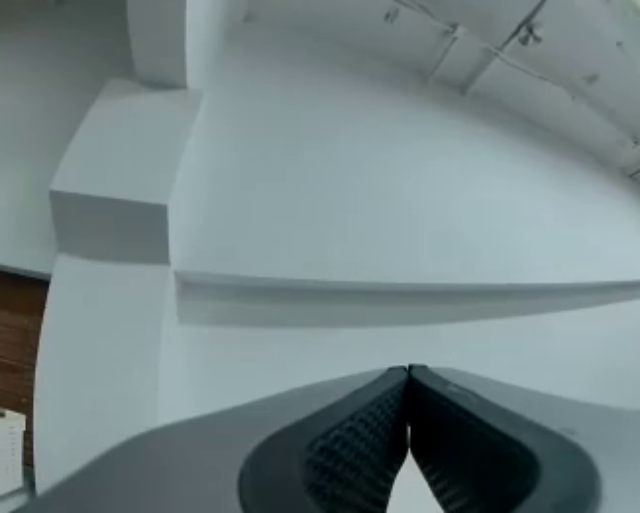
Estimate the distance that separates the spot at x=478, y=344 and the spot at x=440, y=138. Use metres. Somewhere around 1.166 metres.
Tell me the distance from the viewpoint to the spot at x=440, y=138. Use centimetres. Around 153.4 centimetres.
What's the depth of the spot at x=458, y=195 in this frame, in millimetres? About 1385 millimetres from the camera.
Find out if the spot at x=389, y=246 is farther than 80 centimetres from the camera Yes.
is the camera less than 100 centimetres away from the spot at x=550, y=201 No.
